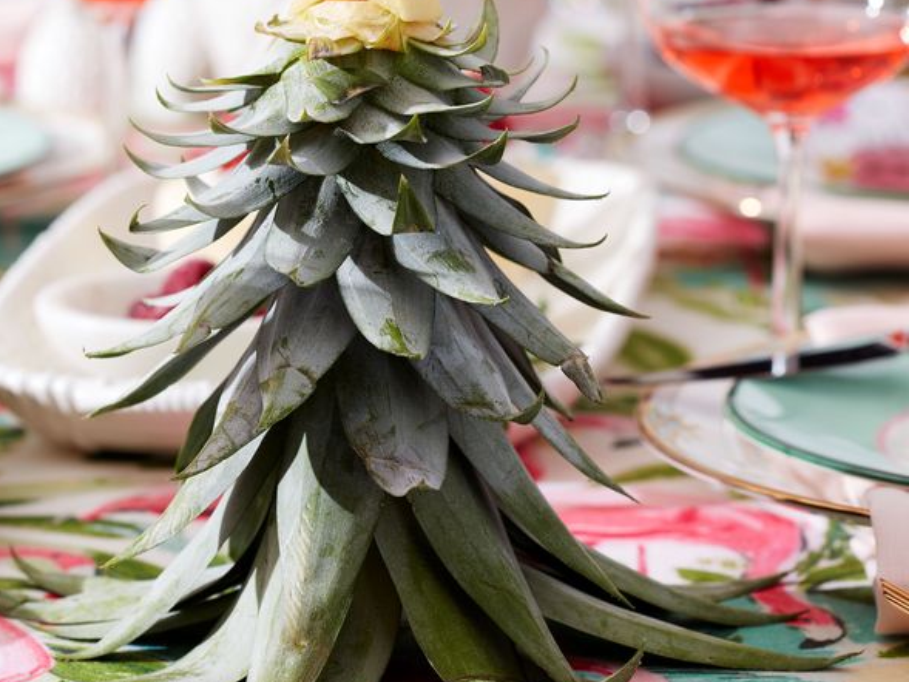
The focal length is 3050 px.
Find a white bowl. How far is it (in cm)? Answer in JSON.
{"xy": [111, 327], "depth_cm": 106.9}
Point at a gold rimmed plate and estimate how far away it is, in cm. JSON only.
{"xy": [740, 452], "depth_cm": 102.4}
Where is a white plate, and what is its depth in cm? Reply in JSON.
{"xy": [168, 415], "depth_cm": 105.3}
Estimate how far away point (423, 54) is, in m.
0.884
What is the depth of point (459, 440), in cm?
88.9
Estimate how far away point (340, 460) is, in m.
0.885
